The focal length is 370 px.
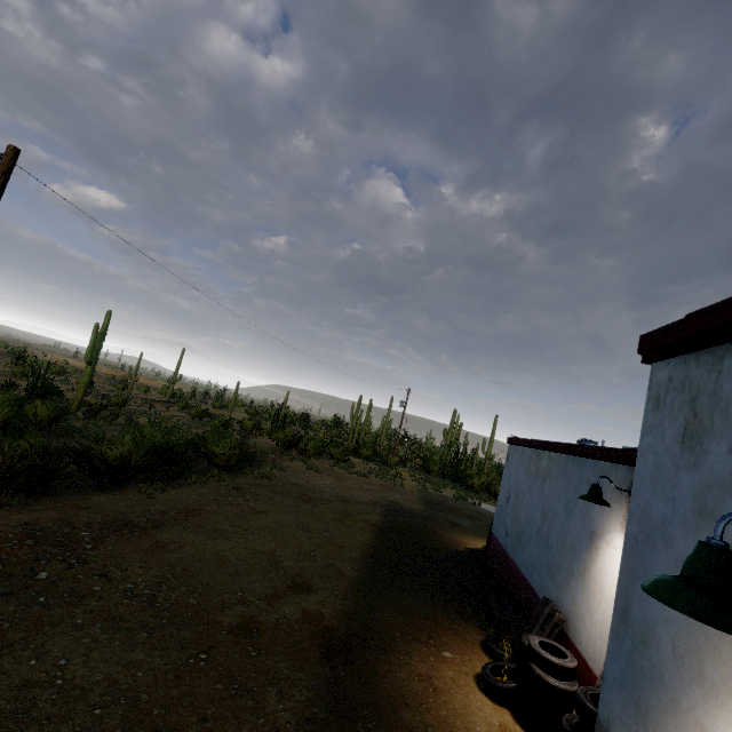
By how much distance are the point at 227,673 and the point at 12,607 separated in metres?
3.16

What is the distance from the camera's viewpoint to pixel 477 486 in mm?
32906

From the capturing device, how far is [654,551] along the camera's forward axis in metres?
2.65

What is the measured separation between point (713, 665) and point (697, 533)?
69cm

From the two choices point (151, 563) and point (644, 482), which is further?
point (151, 563)

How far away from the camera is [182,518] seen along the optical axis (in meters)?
9.84

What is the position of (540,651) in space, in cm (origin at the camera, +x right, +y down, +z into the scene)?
(265, 433, 555)

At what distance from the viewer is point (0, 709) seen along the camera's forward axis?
3.67 metres

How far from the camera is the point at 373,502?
1736cm

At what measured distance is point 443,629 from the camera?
733 centimetres

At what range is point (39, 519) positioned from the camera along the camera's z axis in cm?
809

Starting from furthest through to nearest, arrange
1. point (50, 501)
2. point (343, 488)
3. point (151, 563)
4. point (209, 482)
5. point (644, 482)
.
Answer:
point (343, 488) > point (209, 482) > point (50, 501) > point (151, 563) > point (644, 482)

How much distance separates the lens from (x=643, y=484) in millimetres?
2951

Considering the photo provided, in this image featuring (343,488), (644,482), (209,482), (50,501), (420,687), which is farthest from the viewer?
(343,488)

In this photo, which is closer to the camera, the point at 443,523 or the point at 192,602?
the point at 192,602

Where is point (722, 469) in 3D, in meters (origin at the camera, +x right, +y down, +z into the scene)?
(2.19, 0.64, 2.25)

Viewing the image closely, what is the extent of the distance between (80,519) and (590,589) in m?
10.7

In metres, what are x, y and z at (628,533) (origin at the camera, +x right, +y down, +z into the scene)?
(2.15, 1.37, 2.99)

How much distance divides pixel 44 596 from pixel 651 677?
7492 millimetres

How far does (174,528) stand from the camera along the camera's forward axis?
8977 mm

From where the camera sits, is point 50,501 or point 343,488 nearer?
point 50,501

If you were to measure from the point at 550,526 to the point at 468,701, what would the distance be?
13.7ft

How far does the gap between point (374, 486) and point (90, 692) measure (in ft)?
65.8
